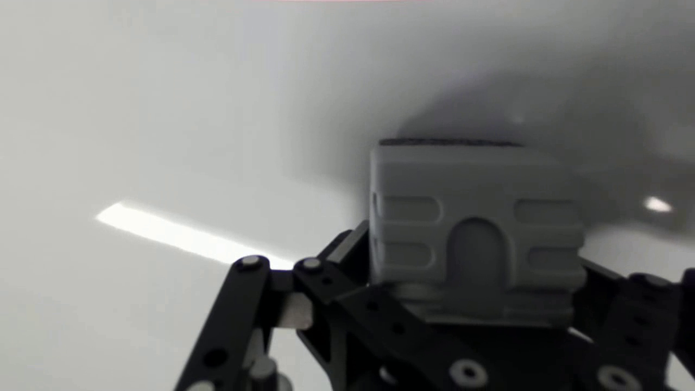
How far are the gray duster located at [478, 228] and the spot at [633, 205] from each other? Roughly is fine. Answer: about 9 centimetres
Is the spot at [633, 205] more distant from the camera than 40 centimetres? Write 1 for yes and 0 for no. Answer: 0
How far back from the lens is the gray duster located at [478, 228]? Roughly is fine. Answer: about 12 centimetres
